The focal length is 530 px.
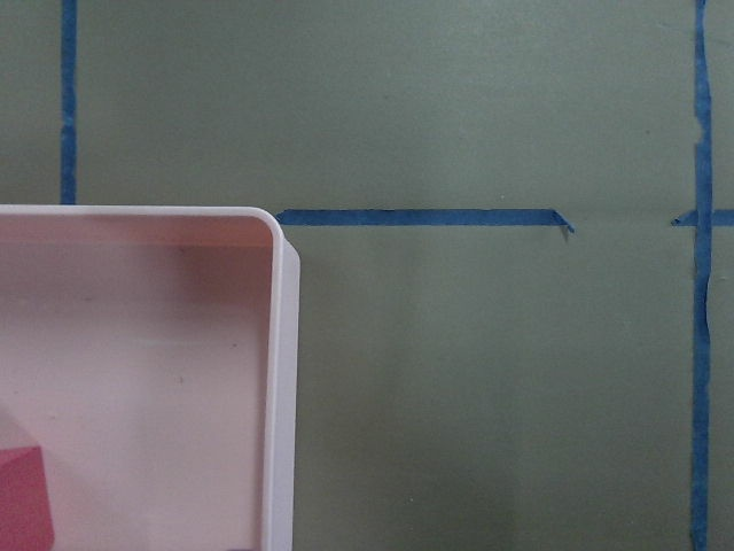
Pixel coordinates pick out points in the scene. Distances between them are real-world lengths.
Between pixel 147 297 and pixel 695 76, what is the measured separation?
36.9cm

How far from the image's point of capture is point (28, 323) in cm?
33.9

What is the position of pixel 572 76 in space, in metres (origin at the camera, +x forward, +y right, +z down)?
(0.330, 0.127, -0.123)

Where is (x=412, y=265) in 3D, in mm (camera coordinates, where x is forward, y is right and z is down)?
(332, 27, -5)

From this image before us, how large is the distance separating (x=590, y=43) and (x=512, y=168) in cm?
9.2

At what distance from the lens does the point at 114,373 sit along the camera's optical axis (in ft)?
1.106

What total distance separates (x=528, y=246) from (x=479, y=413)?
10.8 centimetres

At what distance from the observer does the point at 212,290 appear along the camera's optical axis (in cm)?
33.5

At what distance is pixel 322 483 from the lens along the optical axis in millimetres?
332

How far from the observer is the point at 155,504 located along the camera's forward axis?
13.21 inches

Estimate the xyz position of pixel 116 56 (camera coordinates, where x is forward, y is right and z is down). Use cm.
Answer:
(34.1, -16.3, -14.0)

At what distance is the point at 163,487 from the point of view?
1.100 feet

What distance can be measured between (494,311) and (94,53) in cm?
30.5

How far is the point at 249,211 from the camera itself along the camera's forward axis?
0.229m

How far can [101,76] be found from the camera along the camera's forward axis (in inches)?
13.44

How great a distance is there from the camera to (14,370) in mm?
340

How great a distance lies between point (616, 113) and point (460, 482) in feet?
0.817

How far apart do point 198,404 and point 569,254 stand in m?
0.250
